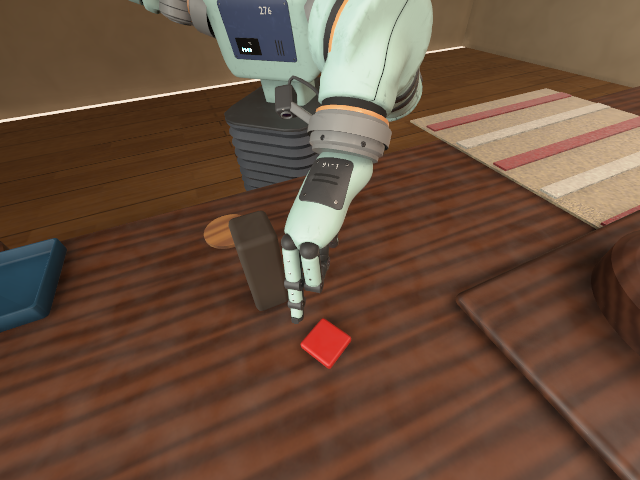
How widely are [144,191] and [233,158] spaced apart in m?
0.71

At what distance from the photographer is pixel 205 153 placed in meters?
2.44

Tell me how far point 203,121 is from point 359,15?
3217mm

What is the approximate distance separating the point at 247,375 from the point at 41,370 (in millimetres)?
270

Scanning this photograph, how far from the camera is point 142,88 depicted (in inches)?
138.03

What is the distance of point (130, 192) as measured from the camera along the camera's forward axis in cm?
204.7

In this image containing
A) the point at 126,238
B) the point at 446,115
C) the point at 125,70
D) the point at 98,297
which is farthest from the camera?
the point at 125,70

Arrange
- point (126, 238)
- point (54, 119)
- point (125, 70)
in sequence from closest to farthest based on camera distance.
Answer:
point (126, 238), point (54, 119), point (125, 70)

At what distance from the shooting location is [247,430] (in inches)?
12.30

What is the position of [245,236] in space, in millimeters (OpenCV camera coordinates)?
(-87, -4, 330)

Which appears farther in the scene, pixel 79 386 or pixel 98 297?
pixel 98 297

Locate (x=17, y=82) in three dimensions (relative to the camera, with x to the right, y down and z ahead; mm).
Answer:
(-3237, -1685, 3036)

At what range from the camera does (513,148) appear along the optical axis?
72.5cm

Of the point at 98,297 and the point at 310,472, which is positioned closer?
the point at 310,472

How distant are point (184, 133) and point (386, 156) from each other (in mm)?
2626

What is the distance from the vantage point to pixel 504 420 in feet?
1.02

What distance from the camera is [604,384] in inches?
12.34

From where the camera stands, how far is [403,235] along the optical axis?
52.3 centimetres

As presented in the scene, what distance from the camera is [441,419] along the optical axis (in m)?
0.31

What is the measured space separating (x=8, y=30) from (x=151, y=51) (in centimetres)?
122.1

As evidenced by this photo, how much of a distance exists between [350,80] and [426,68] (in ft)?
15.60

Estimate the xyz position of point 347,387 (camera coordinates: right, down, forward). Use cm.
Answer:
(3.3, 17.7, 34.0)
